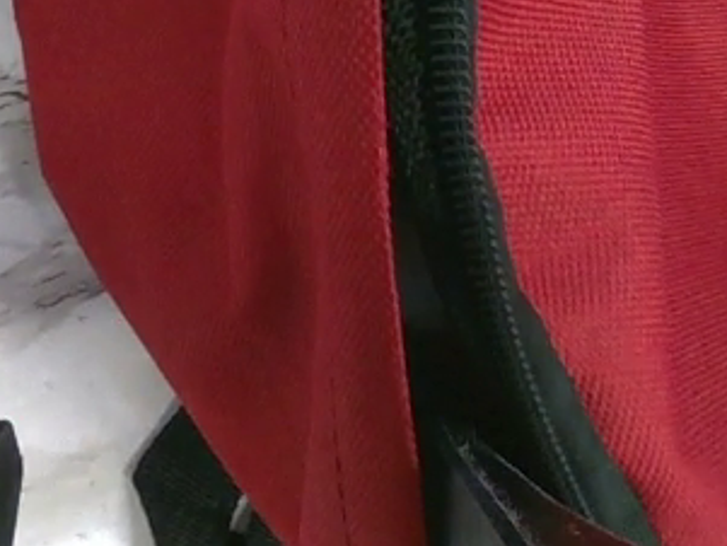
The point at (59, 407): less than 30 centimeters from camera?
yes

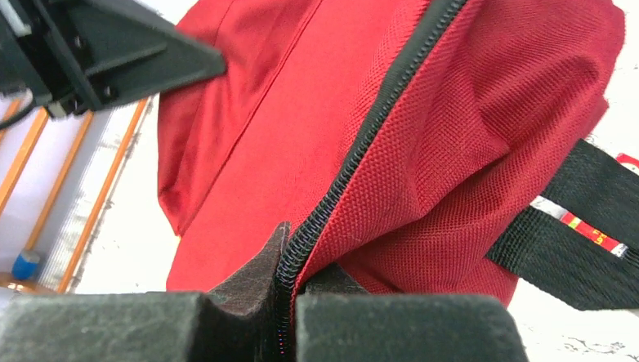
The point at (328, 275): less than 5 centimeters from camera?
no

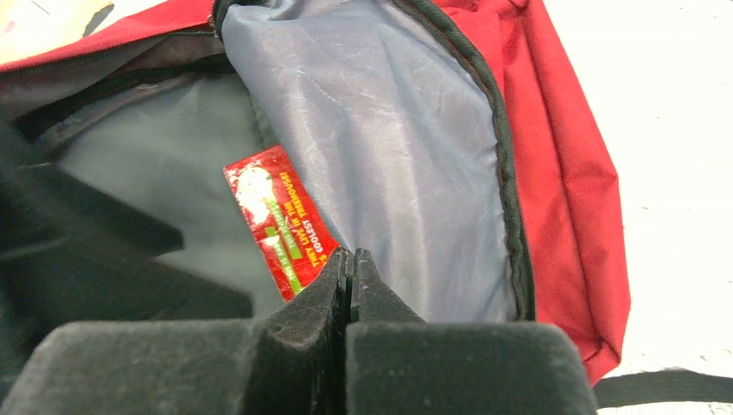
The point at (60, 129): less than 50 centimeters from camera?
yes

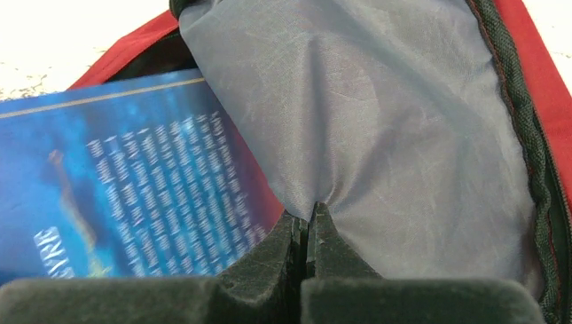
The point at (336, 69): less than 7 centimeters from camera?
no

